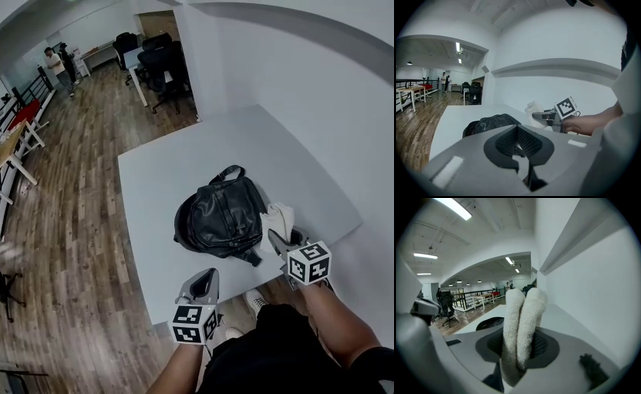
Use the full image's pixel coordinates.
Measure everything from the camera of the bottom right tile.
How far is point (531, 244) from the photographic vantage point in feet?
4.713

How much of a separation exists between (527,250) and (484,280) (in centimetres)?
527.6

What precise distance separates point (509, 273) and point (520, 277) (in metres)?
1.214

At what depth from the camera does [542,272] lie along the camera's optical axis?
56.48 inches

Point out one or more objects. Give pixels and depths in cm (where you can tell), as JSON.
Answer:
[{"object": "backpack", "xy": [490, 322], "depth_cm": 40.8}, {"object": "cloth", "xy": [524, 316]}]

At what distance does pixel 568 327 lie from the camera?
0.317 m

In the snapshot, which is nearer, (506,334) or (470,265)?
(506,334)

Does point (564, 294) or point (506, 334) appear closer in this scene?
point (506, 334)

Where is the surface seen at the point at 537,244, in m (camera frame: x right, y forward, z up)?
(0.481, 1.174, 1.310)

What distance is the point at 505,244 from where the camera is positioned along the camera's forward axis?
157.4 cm

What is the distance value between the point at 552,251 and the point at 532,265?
96.2 centimetres

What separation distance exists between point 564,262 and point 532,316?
0.834 m

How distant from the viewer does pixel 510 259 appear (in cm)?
346.5

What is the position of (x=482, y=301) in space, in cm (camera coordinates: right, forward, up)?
(-189.8, 281.1, -29.0)

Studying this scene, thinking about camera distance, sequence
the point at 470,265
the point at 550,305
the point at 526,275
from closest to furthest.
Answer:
1. the point at 550,305
2. the point at 470,265
3. the point at 526,275

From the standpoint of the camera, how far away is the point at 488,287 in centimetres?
523.8

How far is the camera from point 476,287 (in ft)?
17.389

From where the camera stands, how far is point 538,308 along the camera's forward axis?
72mm
